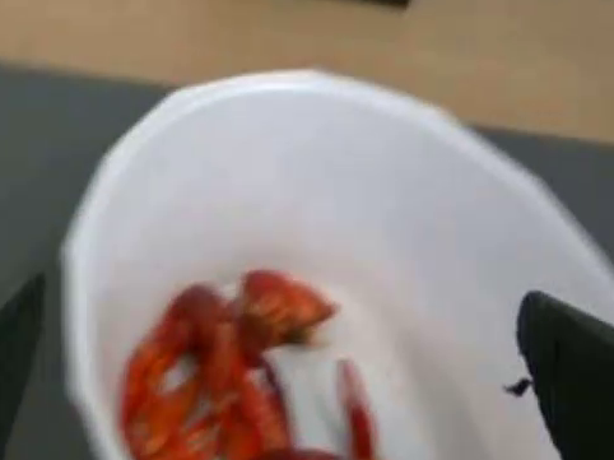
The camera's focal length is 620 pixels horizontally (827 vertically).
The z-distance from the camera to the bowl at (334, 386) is 33.0 centimeters.
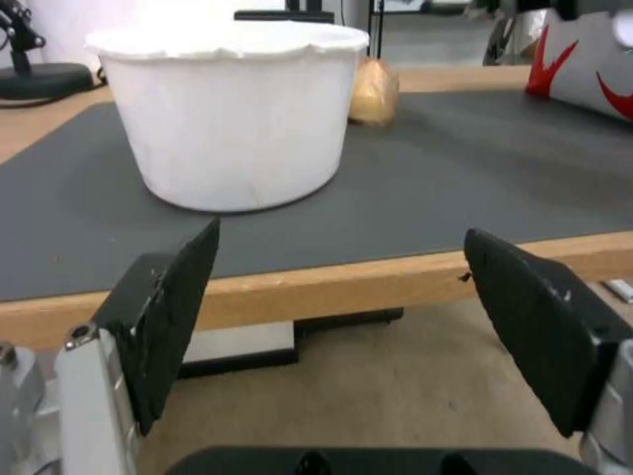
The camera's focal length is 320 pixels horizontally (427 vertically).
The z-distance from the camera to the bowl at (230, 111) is 20.8 centimeters.
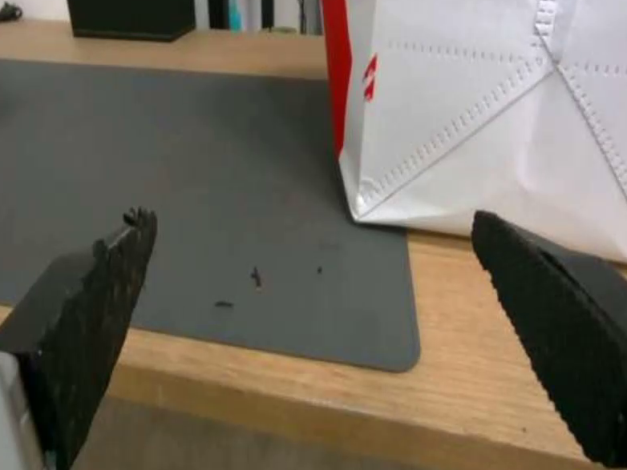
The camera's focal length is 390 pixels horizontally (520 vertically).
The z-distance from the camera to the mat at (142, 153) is 35.4 centimeters.
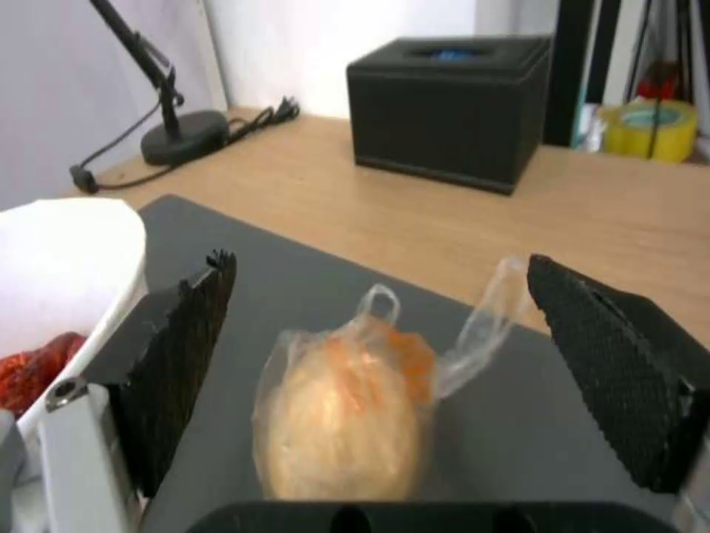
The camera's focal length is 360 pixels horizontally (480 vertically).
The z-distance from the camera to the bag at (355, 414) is 13.9 centimeters.
